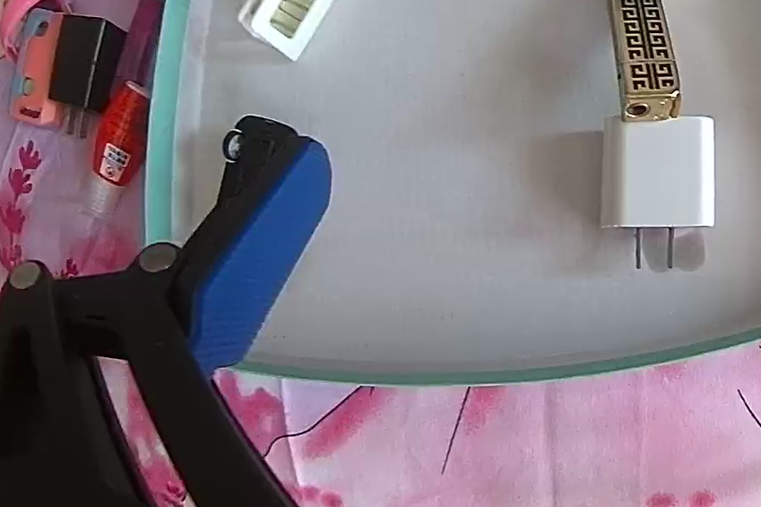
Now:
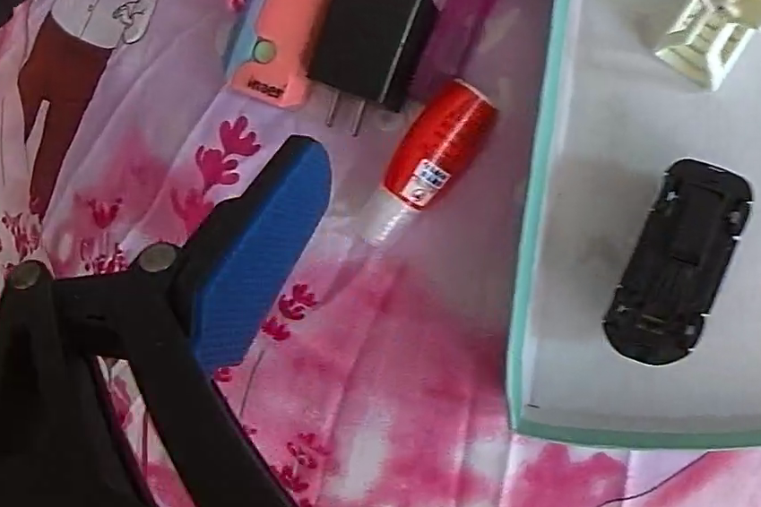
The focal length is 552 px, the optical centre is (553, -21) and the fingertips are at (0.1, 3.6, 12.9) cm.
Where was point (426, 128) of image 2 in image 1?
[108, 120]
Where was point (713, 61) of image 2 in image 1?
[268, 34]
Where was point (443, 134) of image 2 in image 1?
[117, 123]
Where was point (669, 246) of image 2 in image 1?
[231, 190]
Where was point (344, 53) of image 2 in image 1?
[66, 77]
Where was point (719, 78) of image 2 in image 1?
[294, 48]
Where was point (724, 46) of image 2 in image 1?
[272, 19]
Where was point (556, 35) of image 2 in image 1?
[166, 38]
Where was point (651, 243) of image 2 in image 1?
[226, 188]
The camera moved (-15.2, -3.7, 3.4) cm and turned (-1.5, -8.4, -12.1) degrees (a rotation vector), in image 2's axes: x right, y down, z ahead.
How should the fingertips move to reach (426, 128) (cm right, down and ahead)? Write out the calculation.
In image 1: (108, 120)
Lens distortion: too large to triangulate
Depth ≈ 20.0 cm
Right of the camera ≈ -4.8 cm
Down from the camera ≈ 5.6 cm
Offset = (right, down, depth) - fingertips = (-4.8, 5.6, 20.0) - (0.1, 3.6, 12.9) = (-4.9, 2.0, 7.1) cm
If I closed now, would that point be between the fingertips? no
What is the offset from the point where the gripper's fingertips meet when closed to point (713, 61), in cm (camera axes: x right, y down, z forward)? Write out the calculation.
In image 1: (268, 34)
Lens distortion: too large to triangulate
Depth ≈ 19.7 cm
Right of the camera ≈ 5.9 cm
Down from the camera ≈ 3.0 cm
Offset = (right, down, depth) - fingertips = (5.9, 3.0, 19.7) - (0.1, 3.6, 12.9) = (5.8, -0.6, 6.8) cm
If I closed now, would that point be between the fingertips? no
